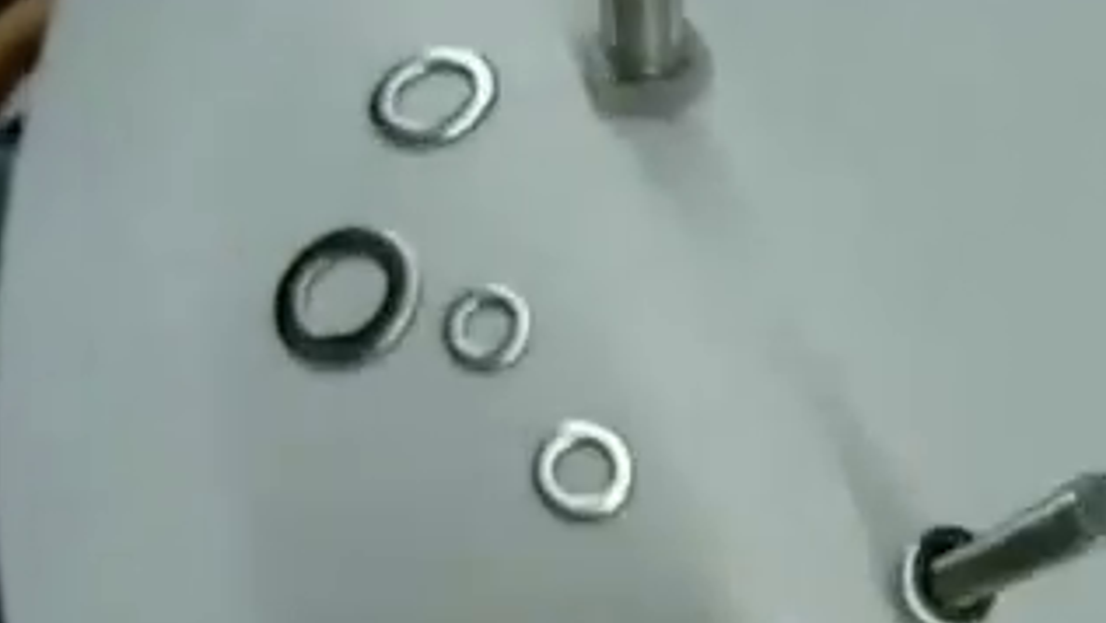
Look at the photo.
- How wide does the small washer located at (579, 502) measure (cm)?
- 1.8 cm
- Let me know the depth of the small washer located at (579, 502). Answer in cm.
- 13.8 cm
